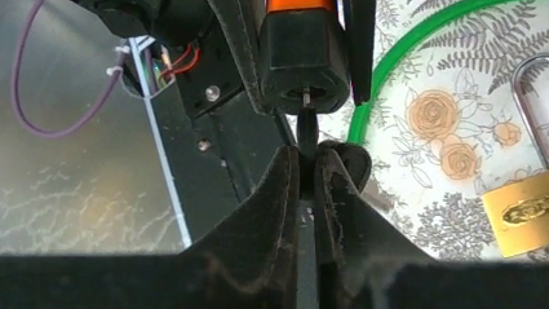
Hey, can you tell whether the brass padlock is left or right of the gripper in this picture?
right
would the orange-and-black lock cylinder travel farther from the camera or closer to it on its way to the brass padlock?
farther
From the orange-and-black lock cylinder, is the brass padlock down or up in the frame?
down
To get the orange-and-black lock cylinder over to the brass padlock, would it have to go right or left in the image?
right
